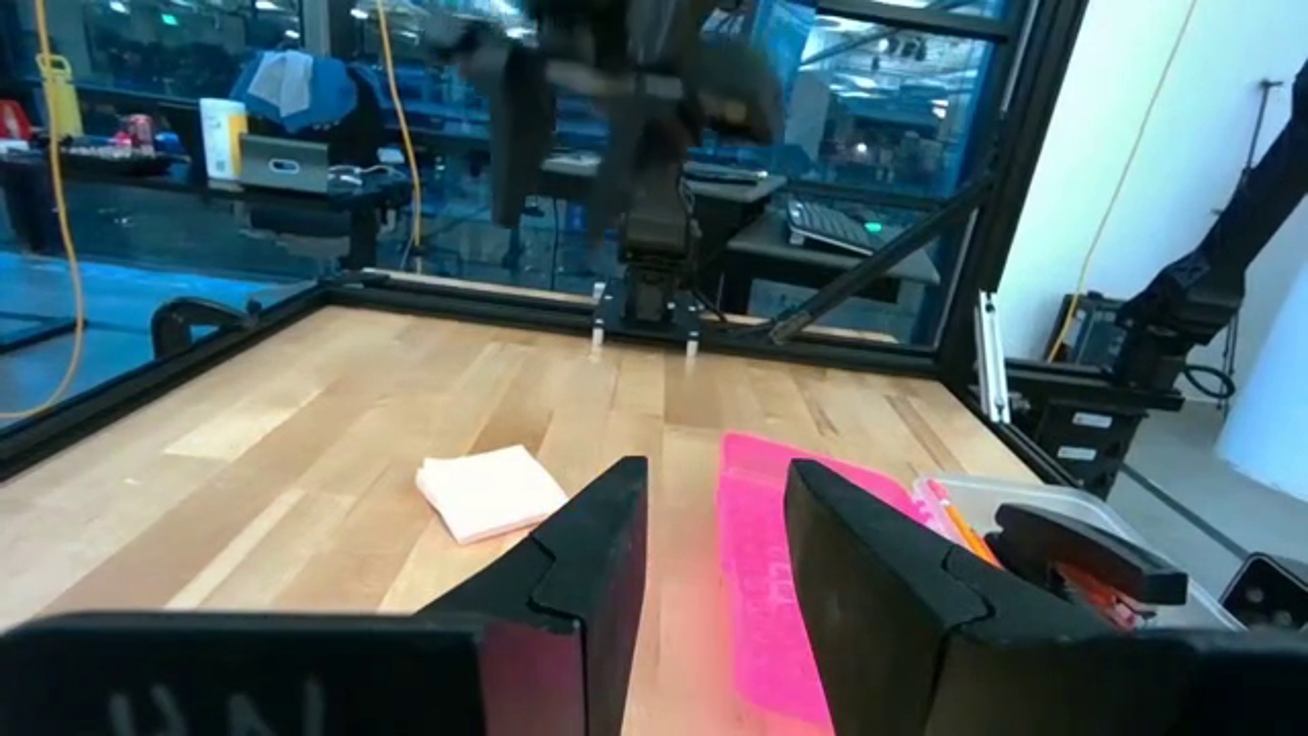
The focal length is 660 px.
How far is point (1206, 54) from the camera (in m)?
2.845
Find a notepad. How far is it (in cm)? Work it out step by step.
Pixel: (493, 491)
Endpoints: (434, 505), (545, 472)
Size in the image = sqrt((545 - 434)**2 + (505 - 472)**2) = 116 px
True size ~ 7.6 cm
Depth = focal length * true size / size in the image = 660 * 7.6 / 116 = 43.2 cm
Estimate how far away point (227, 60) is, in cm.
274.9
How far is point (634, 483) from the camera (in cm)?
9.3
